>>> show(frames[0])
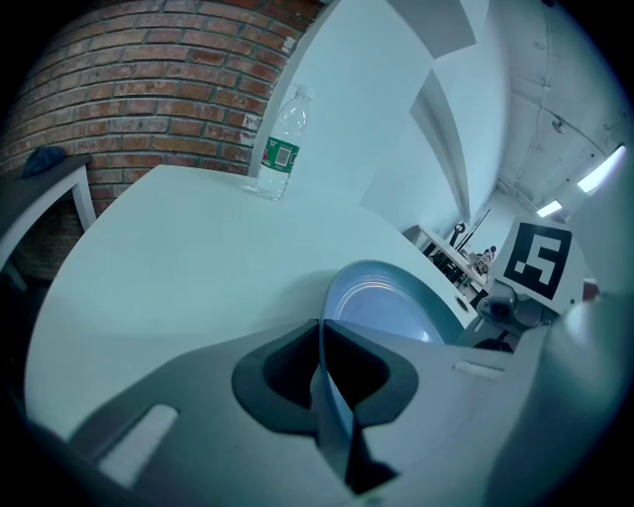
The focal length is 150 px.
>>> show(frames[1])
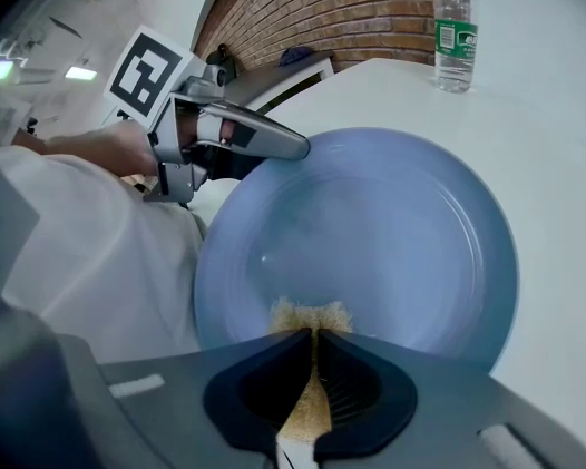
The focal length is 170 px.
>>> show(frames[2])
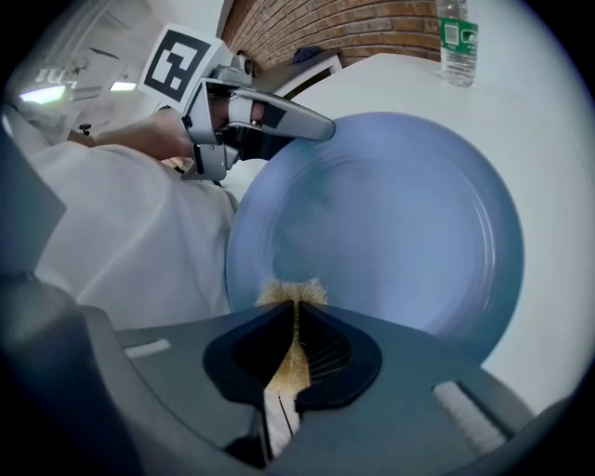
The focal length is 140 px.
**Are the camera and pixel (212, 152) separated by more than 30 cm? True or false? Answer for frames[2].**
false

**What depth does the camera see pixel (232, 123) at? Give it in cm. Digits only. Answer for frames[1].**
12.8

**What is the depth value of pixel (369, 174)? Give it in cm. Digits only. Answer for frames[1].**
14.4

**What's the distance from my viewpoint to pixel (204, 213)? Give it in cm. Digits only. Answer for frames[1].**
27.0

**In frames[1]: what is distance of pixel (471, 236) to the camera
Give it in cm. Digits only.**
8.2

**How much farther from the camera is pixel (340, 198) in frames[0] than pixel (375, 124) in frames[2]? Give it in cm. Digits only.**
44.1

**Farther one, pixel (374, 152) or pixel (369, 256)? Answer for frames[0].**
pixel (374, 152)

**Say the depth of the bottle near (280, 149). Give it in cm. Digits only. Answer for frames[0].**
23.5

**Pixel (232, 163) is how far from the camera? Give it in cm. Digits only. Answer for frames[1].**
19.6

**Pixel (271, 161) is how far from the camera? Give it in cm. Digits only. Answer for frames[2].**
15.9

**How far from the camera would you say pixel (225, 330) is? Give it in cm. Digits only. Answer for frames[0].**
9.5

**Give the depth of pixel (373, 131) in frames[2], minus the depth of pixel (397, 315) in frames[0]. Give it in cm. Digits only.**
-7.4

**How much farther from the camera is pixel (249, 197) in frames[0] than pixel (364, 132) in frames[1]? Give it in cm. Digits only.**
13.1

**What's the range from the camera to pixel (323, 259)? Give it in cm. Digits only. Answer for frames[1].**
14.7

